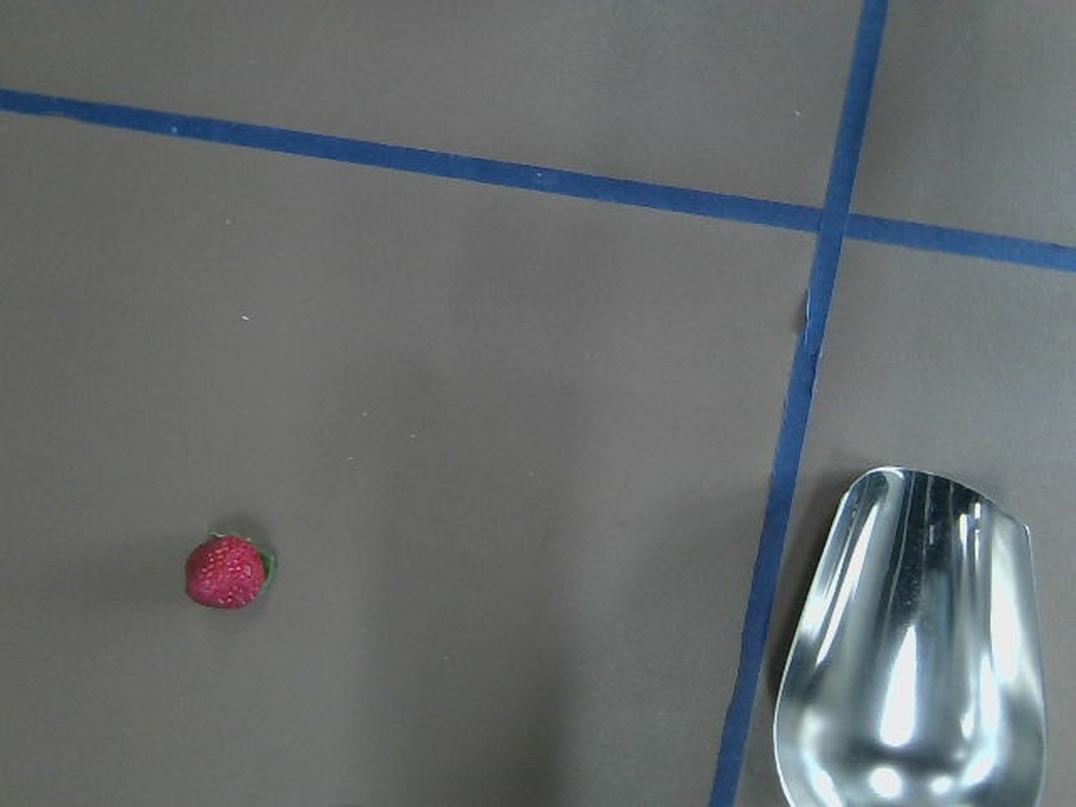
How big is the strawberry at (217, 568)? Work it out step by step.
Physical size ≈ 3.2 cm
Edges: (192, 553), (258, 592)
Apparent size = sqrt((258 - 192)^2 + (592 - 553)^2) = 77 px
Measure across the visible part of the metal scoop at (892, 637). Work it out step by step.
Physical size ≈ 9.1 cm
Edges: (796, 637), (1038, 637)
Apparent size = 1038 - 796 = 242 px
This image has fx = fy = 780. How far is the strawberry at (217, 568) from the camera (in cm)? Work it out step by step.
Distance = focal length * physical size / apparent size = 780 * 3.2 / 77 = 32.4 cm
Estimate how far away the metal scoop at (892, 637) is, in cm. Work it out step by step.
Distance = focal length * physical size / apparent size = 780 * 9.1 / 242 = 29.3 cm
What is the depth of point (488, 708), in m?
0.334
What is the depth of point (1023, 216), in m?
0.306
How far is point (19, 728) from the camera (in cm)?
35.6
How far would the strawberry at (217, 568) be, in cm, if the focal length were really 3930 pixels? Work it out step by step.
Distance = focal length * physical size / apparent size = 3930 * 3.2 / 77 = 163.3 cm
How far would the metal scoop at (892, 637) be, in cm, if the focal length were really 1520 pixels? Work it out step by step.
Distance = focal length * physical size / apparent size = 1520 * 9.1 / 242 = 57.2 cm
